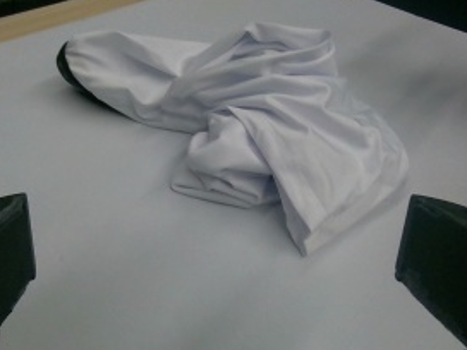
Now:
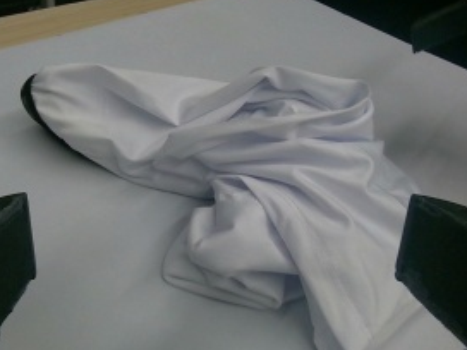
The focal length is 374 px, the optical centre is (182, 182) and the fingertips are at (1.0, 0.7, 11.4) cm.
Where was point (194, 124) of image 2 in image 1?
[192, 73]
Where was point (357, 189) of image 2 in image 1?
[316, 108]
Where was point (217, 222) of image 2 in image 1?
[208, 139]
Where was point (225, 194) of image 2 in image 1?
[215, 119]
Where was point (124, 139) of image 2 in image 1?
[138, 89]
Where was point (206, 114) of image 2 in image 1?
[203, 66]
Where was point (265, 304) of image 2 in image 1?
[249, 201]
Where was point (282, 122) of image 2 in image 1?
[256, 61]
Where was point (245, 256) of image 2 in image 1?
[229, 158]
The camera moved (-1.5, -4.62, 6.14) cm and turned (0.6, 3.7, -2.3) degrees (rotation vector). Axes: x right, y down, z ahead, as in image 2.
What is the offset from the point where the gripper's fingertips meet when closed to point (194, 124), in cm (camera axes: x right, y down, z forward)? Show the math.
In image 1: (192, 73)
Lens distortion: small
Corrected for the turn = (192, 73) rotated by (-0.6, -3.7, 2.3) degrees = (172, 77)
Disparity in y = 77 − 124 = -47 px
Pixels from centre = 77 − 182 = -105 px
Depth = (focal length × move down − pixels from centre × move ahead) ÷ disparity = (374 × (-4.62) − (-105) × 6.14) ÷ (-47) = (-1727.88 − (-644.7)) ÷ (-47) = -1083.18 ÷ (-47) = 23.0 cm
Right of the camera = (x − centre x) × depth ÷ focal length = (194 − 182) × 23.0 ÷ 374 = 0.7 cm
Down from the camera = (y − centre y) × depth ÷ focal length = (124 − 182) × 23.0 ÷ 374 = -3.6 cm
From the fingertips = (right, down, depth) − fingertips = (0.7, -3.6, 23.0) − (1.0, 0.7, 11.4) = (-0.3, -4.3, 11.6) cm
Between the fingers? no
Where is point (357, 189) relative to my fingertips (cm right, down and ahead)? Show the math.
In image 1: (316, 108)
Lens distortion: small
Corrected for the turn = (316, 108) rotated by (-0.6, -3.7, 2.3) degrees = (292, 118)
Disparity in y = 118 − 189 = -71 px
Pixels from centre = 118 − 182 = -64 px
Depth = (focal length × move down − pixels from centre × move ahead) ÷ disparity = (374 × (-4.62) − (-64) × 6.14) ÷ (-71) = (-1727.88 − (-392.96)) ÷ (-71) = -1334.92 ÷ (-71) = 18.8 cm
Right of the camera = (x − centre x) × depth ÷ focal length = (357 − 182) × 18.8 ÷ 374 = 8.8 cm
Down from the camera = (y − centre y) × depth ÷ focal length = (189 − 182) × 18.8 ÷ 374 = 0.4 cm
From the fingertips = (right, down, depth) − fingertips = (8.8, 0.4, 18.8) − (1.0, 0.7, 11.4) = (7.8, -0.3, 7.4) cm
Between the fingers? no
